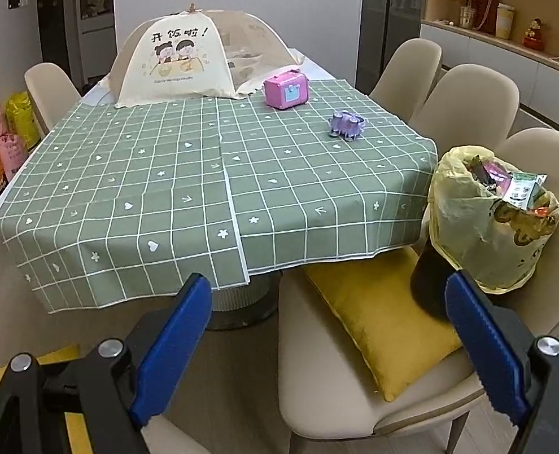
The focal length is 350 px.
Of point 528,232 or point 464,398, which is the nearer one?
point 528,232

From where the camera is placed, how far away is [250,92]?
916mm

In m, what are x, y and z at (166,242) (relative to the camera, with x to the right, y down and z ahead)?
(-0.153, 0.023, 0.452)

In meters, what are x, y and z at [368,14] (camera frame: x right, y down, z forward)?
(0.581, -1.460, 2.014)

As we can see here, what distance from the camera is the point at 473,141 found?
940mm

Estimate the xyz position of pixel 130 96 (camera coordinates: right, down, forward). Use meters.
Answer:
(-0.446, -0.362, 0.895)

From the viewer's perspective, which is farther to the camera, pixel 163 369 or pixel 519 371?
pixel 163 369

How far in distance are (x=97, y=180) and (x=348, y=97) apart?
0.681 metres

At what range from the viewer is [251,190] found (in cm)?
54.0

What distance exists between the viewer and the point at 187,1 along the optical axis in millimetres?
1928

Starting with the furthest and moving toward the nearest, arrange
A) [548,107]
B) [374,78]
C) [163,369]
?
[374,78], [548,107], [163,369]

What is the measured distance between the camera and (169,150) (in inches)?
25.89

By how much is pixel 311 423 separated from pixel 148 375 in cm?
59.4

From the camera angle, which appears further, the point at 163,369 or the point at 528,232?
the point at 528,232

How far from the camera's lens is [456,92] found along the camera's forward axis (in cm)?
99.6

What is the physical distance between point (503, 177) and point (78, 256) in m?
0.698

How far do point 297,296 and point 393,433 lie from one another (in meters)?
0.379

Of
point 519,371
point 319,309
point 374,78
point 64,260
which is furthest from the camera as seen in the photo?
point 374,78

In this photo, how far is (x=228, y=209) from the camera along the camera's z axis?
1.645 ft

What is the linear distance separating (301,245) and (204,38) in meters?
0.725

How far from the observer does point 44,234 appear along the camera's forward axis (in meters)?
0.457

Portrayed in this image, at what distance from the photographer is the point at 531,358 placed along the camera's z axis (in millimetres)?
70

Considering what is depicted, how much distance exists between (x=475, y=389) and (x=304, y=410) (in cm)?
30.9
